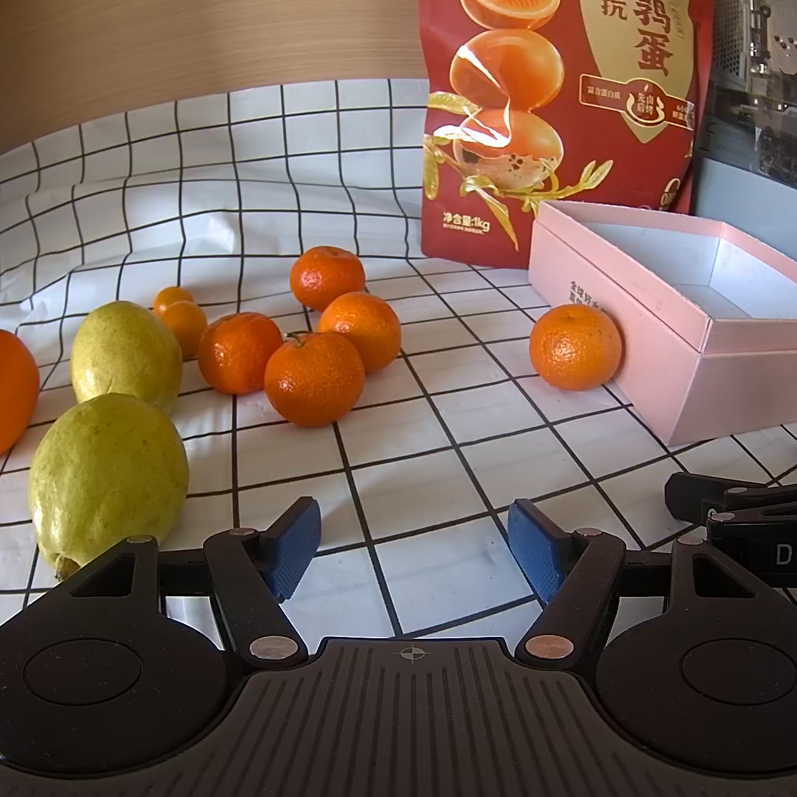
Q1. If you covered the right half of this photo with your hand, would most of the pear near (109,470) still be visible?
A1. yes

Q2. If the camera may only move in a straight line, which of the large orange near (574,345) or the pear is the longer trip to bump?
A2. the large orange

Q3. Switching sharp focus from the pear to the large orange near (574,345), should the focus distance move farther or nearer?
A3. farther

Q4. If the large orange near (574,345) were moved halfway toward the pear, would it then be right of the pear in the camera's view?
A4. yes

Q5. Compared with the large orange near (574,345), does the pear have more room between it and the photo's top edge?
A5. yes

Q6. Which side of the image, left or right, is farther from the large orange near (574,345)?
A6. left

